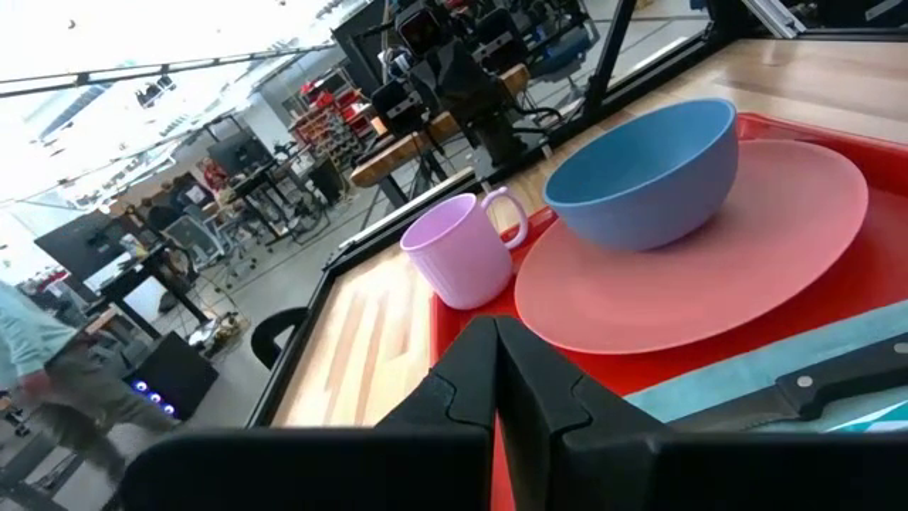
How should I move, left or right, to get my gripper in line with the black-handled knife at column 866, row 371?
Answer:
right
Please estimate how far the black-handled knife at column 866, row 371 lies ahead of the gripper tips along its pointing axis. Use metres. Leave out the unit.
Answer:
0.082
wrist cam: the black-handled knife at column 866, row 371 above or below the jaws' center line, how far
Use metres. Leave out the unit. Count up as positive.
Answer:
-0.063
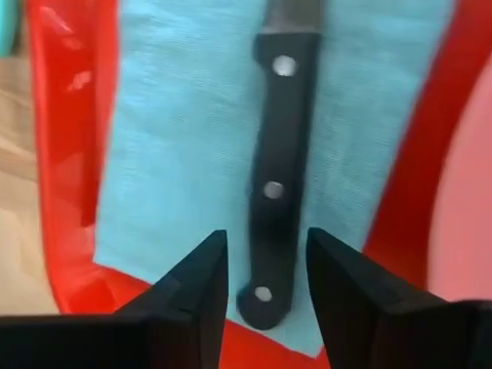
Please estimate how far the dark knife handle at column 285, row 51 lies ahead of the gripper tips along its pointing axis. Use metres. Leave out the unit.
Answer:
0.021
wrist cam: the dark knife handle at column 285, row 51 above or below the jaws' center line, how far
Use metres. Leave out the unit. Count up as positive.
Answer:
+0.059
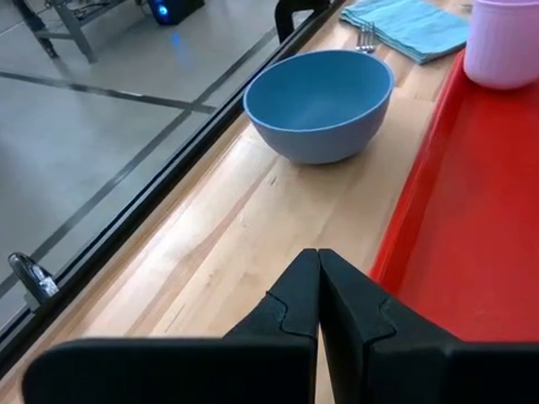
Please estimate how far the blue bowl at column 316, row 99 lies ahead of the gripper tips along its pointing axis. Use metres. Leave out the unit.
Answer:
0.358
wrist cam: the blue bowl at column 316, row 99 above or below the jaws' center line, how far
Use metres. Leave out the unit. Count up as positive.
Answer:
+0.026
